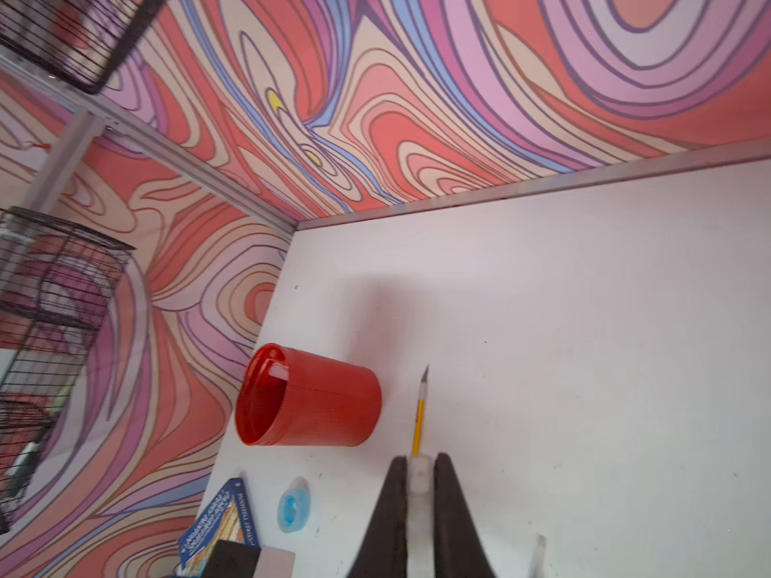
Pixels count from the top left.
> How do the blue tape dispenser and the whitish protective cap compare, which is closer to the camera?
The whitish protective cap is closer to the camera.
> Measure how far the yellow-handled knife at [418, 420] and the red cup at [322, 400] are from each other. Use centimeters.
It comes to 12.3 cm.
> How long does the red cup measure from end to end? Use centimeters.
17.6 cm.
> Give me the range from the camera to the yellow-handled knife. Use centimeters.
It's about 41.5 cm away.
